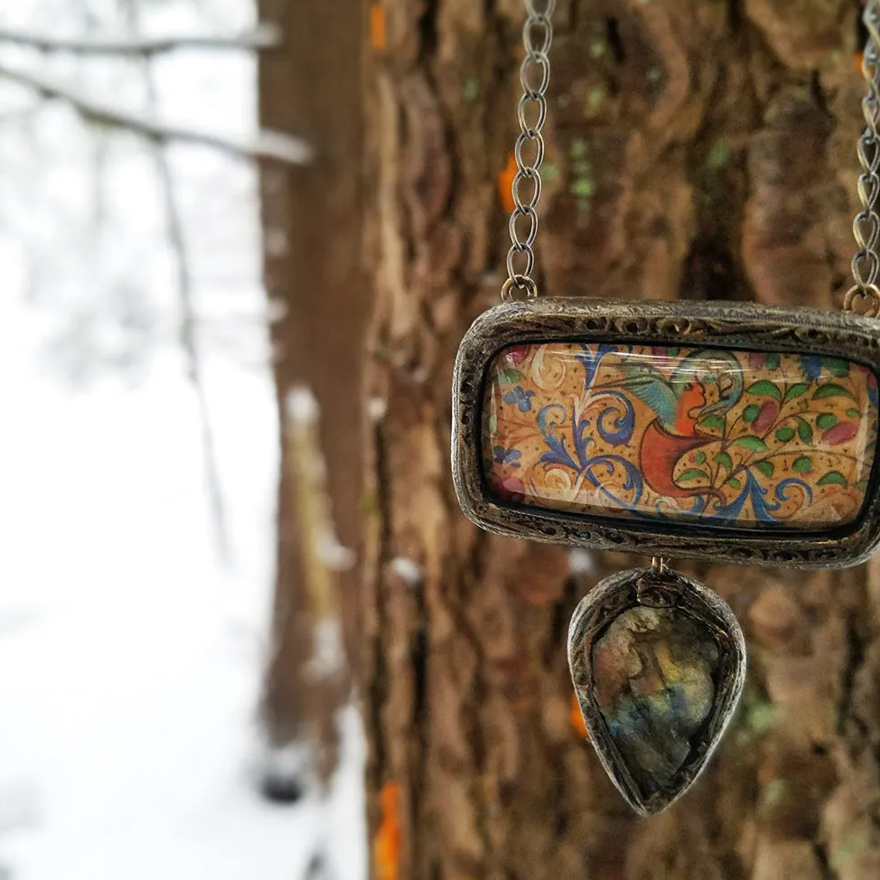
Compared to 3cm, is the teardrop labradorite stone wider? Answer yes or no. no
What's the 3D distance the metal bezel setting near (693, 333) to the teardrop labradorite stone near (654, 688)? 3.9cm
Let me know the depth of the teardrop labradorite stone. 11.5cm
Please, the length of the teardrop labradorite stone? 2.0cm
